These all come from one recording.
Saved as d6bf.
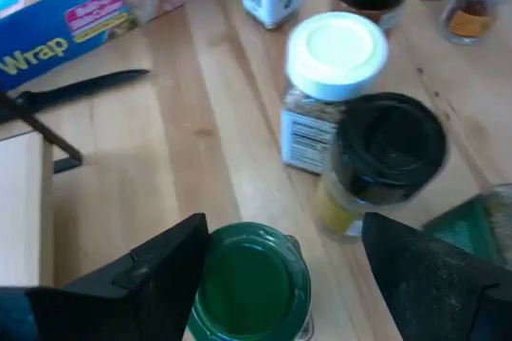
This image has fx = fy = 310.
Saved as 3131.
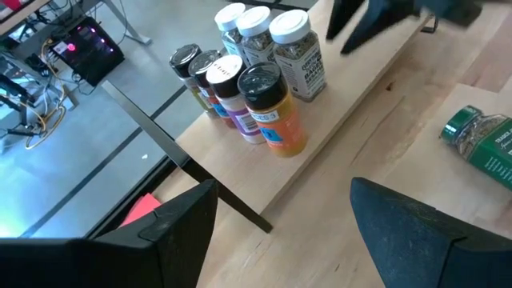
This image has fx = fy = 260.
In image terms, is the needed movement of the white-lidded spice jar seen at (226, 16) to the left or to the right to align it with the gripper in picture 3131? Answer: right
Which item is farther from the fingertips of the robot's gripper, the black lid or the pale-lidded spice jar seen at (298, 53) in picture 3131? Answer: the pale-lidded spice jar
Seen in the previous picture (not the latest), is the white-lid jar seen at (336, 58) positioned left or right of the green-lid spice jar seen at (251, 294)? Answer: right
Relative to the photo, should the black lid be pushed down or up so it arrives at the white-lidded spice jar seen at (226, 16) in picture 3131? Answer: up
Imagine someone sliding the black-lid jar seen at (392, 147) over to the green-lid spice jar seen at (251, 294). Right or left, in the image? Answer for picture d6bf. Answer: left
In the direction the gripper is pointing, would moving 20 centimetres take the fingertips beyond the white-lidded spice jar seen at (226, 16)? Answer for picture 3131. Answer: no
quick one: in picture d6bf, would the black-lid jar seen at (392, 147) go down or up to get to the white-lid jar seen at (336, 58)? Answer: up
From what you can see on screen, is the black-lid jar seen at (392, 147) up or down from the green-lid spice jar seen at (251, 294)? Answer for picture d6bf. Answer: up
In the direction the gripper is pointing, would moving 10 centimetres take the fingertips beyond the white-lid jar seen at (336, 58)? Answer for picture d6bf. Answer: yes
